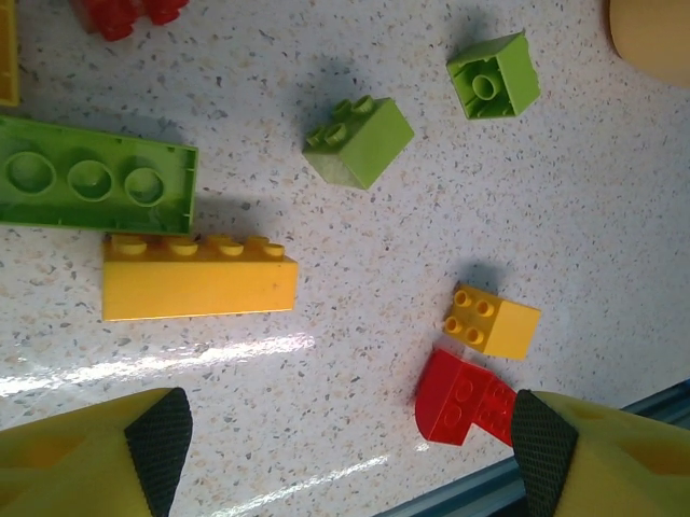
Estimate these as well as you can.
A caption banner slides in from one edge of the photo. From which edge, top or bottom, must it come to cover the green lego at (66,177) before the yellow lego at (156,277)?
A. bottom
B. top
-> B
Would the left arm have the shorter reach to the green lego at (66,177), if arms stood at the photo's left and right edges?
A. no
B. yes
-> B
